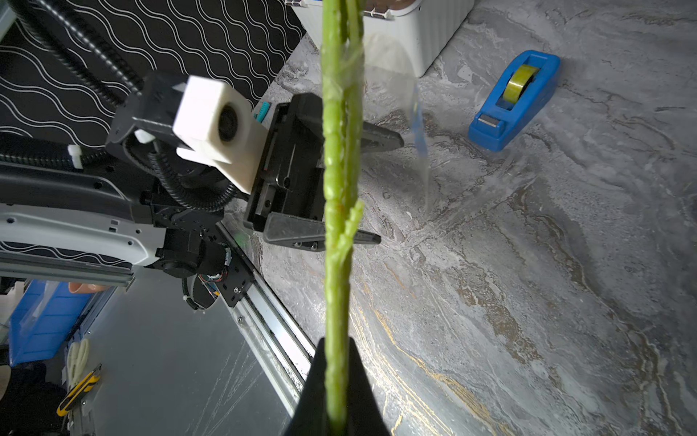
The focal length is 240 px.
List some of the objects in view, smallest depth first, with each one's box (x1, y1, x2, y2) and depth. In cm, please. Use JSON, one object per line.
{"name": "blue tape dispenser", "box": [468, 50, 561, 151], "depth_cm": 31.8}
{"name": "white plastic basket", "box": [286, 0, 474, 77], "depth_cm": 37.4}
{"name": "yellow utility knife", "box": [57, 364, 101, 417], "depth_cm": 59.2}

